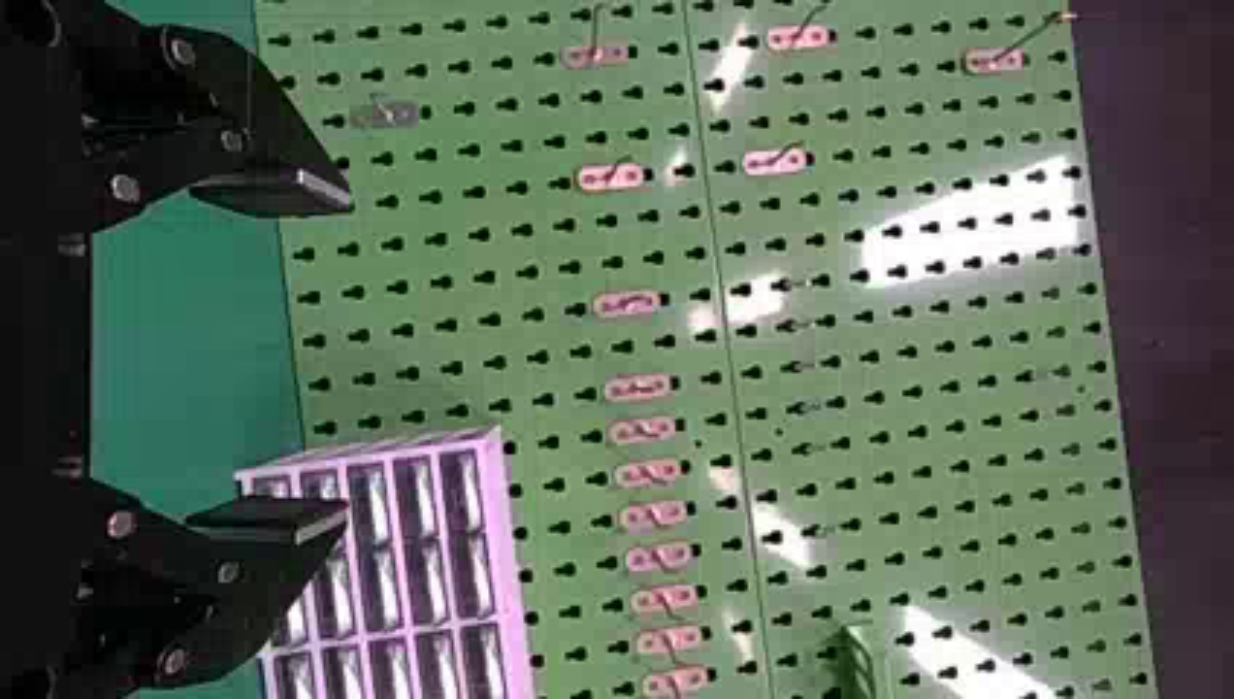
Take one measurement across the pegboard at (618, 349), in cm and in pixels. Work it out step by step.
Physical size ~ 99.2 cm
Edge pixels: (298, 349), (1110, 349)
Apparent size = 1110 - 298 = 812 px
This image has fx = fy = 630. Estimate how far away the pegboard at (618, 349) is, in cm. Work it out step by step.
Distance = focal length * physical size / apparent size = 630 * 99.2 / 812 = 77.0 cm
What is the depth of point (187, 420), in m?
0.510
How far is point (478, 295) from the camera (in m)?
0.726
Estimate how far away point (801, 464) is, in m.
0.755
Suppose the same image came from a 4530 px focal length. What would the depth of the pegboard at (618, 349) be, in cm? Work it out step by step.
Distance = focal length * physical size / apparent size = 4530 * 99.2 / 812 = 553.4 cm
